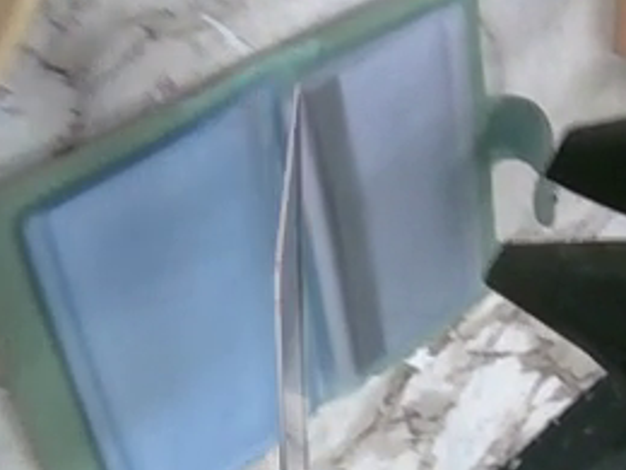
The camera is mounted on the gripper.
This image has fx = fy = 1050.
**Question:** Camera distance of the spot at (241,300)? Reply in plain English.
**Answer:** Estimated at 261mm.

**Question:** Estimate, in the real 3D scene, the distance from the spot at (241,300) to the spot at (446,39). Reply in plain English.
**Answer:** approx 90mm

**Question:** Work out how far the spot at (282,97) is from the camera's viewpoint. Reply in plain English.
**Answer:** Roughly 254mm.

**Question:** How far away from the viewer does the spot at (446,39) sit? Reply in plain English.
**Answer:** About 285mm.

**Question:** Which of the spot at (400,218) or the spot at (34,116) is the shorter distance from the camera? Reply in plain English.
**Answer:** Looks like the spot at (34,116).

**Question:** Guess how far the spot at (545,141) is from the lens. Reply in plain English.
**Answer:** 313mm.

**Question:** depth of the spot at (504,95)
Reply in plain English.
**Answer:** About 321mm.

